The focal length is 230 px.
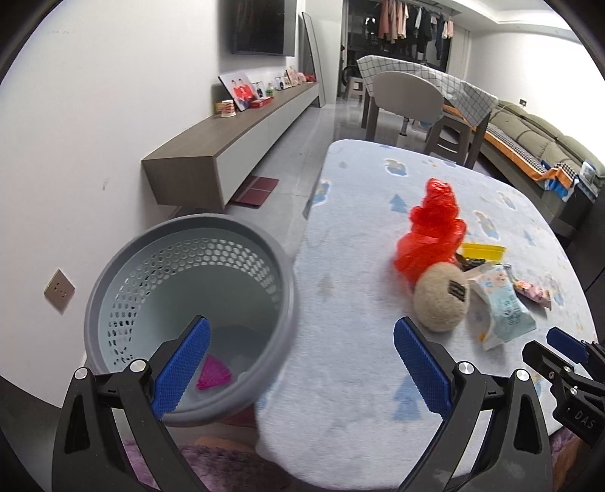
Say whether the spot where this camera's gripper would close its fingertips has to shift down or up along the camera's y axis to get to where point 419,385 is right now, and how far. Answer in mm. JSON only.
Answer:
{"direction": "down", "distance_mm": 20}

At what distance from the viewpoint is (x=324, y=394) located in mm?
172

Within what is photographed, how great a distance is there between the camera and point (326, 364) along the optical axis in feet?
0.627

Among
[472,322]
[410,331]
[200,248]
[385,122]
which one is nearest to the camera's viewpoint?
[410,331]

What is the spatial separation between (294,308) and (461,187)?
497mm

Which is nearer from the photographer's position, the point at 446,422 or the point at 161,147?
the point at 446,422

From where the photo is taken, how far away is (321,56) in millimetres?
2385

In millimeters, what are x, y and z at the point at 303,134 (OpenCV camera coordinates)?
(0, -1036, 1842)

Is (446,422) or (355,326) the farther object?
(355,326)

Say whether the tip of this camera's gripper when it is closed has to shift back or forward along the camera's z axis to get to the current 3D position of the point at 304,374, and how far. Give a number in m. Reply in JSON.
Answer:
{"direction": "forward", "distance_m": 0.053}

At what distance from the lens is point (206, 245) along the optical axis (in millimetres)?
323

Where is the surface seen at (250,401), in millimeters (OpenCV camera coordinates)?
(-42, 120, 157)

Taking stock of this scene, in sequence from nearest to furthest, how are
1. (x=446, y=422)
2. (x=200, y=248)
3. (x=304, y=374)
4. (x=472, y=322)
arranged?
(x=446, y=422) → (x=304, y=374) → (x=472, y=322) → (x=200, y=248)

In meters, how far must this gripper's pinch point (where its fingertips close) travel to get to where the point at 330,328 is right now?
0.097

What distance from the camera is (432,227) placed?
235 millimetres

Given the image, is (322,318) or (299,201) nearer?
(322,318)

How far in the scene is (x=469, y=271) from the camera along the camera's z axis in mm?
244

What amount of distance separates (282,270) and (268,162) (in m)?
1.317

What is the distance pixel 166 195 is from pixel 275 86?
146.1 centimetres

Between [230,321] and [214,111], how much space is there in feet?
3.620

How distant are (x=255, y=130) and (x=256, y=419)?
991 mm

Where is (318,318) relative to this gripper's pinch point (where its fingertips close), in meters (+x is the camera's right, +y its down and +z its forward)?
(0.016, 0.030, 0.093)

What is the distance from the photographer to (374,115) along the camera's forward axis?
45.33 inches

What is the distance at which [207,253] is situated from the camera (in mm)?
332

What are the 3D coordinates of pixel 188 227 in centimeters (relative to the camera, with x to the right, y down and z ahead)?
(-16.4, -3.7, 30.2)

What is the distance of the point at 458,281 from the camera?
20.2cm

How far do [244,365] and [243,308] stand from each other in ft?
0.365
